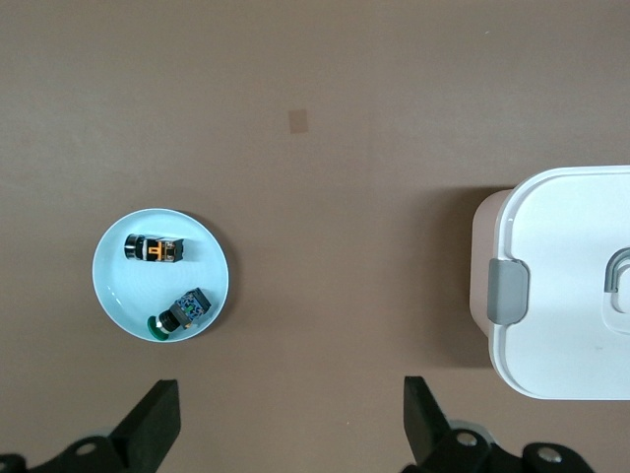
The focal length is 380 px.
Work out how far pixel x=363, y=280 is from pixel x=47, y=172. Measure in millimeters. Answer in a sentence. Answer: Measured in 3D, the distance from pixel x=363, y=280 to pixel x=47, y=172 is 458 mm.
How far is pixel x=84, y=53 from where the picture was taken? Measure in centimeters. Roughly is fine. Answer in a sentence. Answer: In camera coordinates, pixel x=84, y=53 has a depth of 49 cm.
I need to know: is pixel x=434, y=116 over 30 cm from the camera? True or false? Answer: True.
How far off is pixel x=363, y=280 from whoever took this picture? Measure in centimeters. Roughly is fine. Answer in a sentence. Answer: From the lens, pixel x=363, y=280 is about 53 cm away.
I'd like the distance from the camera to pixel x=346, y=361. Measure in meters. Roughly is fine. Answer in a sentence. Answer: The distance from the camera to pixel x=346, y=361 is 0.55 m.
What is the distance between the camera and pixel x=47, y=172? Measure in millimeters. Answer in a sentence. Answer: The z-distance from the camera to pixel x=47, y=172 is 517 mm.
